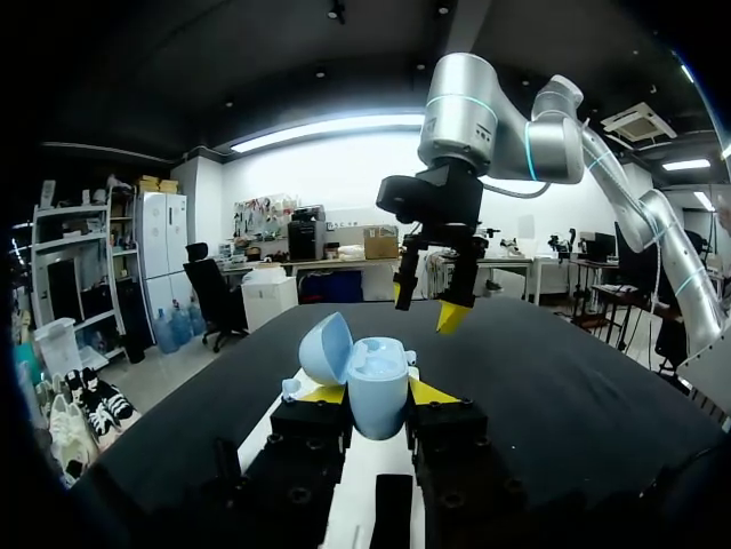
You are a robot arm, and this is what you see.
Question: Which object, pixel (x=307, y=287) or the small light-blue earbud case near (x=364, y=383), has more distance to the camera?
Answer: pixel (x=307, y=287)

Question: Find which of pixel (x=242, y=353) and pixel (x=508, y=245) lies farther from the camera.
Answer: pixel (x=508, y=245)

Question: What is the true 3D distance from pixel (x=356, y=244) to the small light-blue earbud case near (x=364, y=383) (metres)? Digits only.
Answer: 2.99

Question: Depth of pixel (x=295, y=270) from the viewer (metres)? Digits only.
Answer: 2.71

